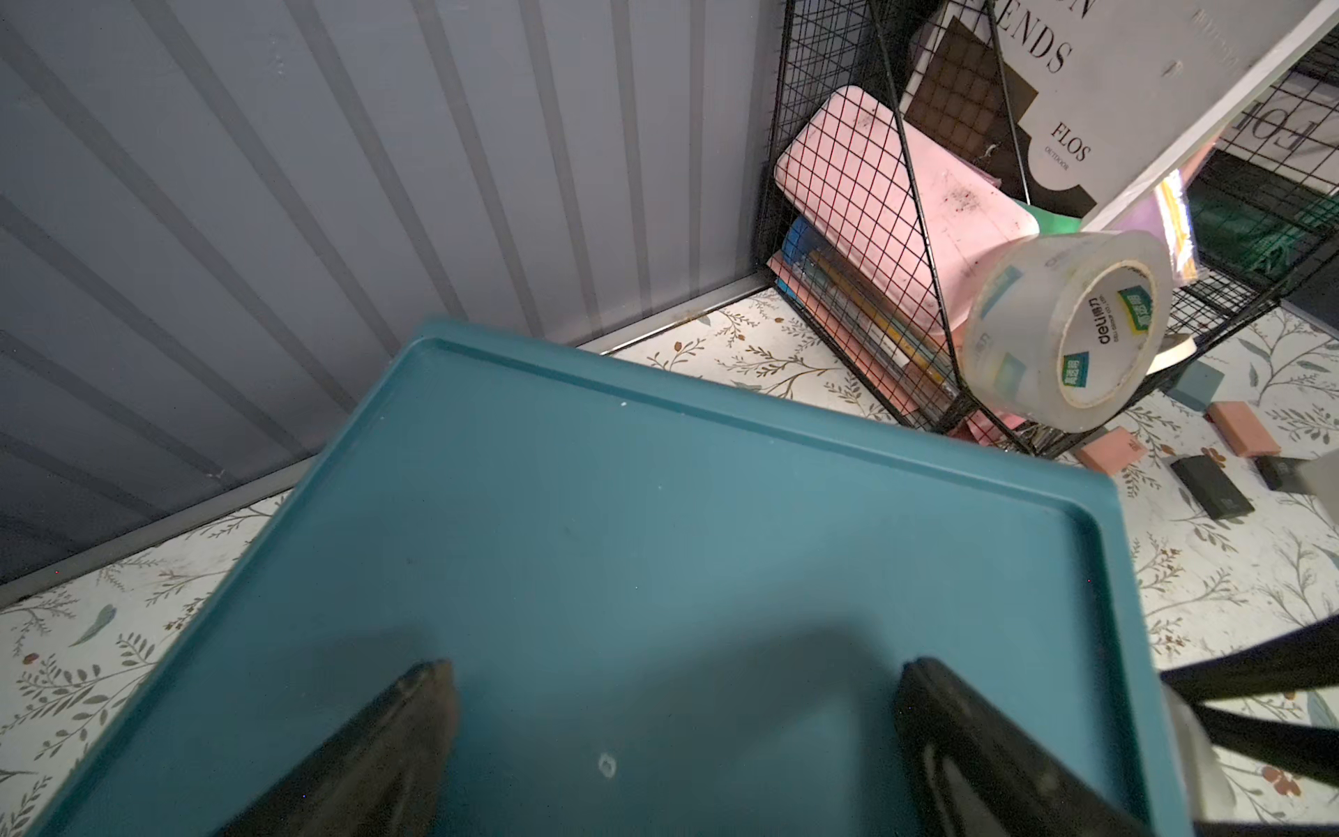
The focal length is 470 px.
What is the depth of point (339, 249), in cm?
31.6
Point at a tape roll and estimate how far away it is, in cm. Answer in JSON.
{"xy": [1067, 323], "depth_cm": 25.2}
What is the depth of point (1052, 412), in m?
0.274
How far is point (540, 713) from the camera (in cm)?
9.5
